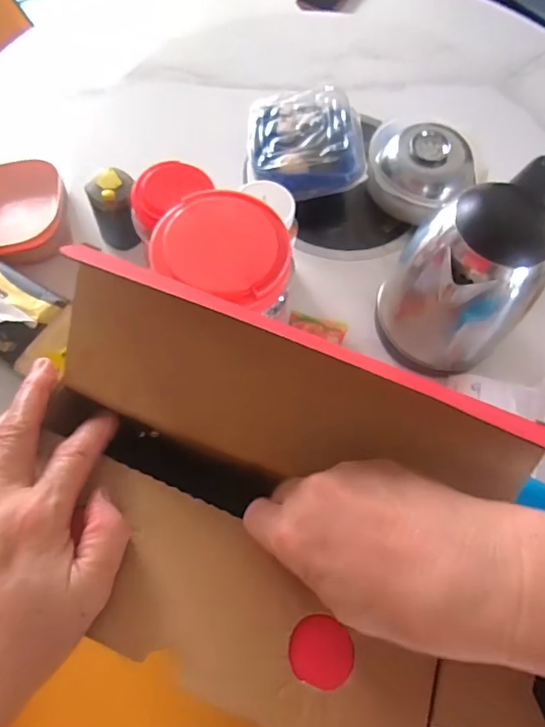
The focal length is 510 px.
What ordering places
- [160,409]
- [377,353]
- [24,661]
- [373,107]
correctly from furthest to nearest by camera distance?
[373,107] → [377,353] → [160,409] → [24,661]

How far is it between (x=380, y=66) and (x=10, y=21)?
80.8 centimetres

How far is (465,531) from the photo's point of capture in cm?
19.3

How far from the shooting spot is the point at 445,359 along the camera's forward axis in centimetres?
58.9

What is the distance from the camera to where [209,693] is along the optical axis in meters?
0.242

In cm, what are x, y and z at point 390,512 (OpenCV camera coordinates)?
(4.8, 6.0, 20.5)

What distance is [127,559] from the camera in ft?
0.877

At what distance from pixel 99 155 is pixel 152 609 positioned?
69.0 cm

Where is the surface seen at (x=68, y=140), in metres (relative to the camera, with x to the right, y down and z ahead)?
(-0.303, -0.330, 0.753)

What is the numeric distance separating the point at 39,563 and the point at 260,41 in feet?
3.122

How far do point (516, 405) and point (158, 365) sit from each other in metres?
0.411

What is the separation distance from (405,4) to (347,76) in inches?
10.92

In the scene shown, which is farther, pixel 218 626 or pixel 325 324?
pixel 325 324

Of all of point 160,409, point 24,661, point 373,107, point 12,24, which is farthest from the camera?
point 12,24

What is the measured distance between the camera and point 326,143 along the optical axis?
0.648 meters

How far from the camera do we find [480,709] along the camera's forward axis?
24.4cm

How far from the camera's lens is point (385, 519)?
20.3 centimetres

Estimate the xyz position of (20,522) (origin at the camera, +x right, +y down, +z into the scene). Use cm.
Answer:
(-11.9, 7.5, 24.0)

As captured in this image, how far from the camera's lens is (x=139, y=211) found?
0.525 m

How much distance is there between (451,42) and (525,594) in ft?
3.361

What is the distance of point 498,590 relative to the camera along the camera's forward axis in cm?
17.8

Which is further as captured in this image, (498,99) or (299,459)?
(498,99)

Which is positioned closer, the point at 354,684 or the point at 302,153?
the point at 354,684
